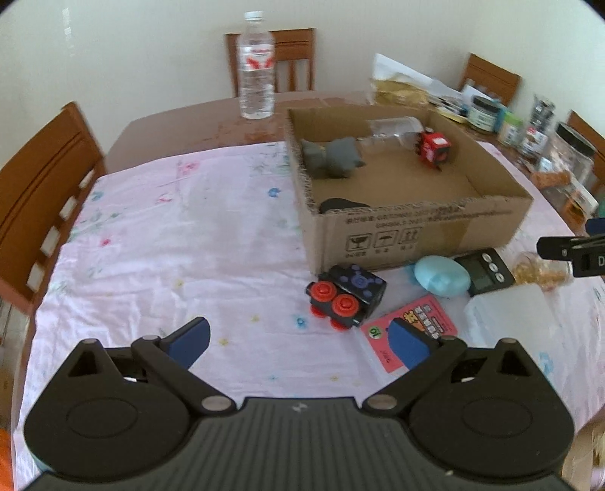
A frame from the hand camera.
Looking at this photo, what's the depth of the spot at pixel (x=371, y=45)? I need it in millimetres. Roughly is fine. 1066 mm
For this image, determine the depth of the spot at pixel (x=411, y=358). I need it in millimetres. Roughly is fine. 109 mm
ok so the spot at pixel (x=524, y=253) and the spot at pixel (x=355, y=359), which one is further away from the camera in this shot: the spot at pixel (x=524, y=253)
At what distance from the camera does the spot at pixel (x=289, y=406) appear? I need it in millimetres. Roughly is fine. 58 mm
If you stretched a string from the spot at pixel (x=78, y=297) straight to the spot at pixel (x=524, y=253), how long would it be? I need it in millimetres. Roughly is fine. 529 mm
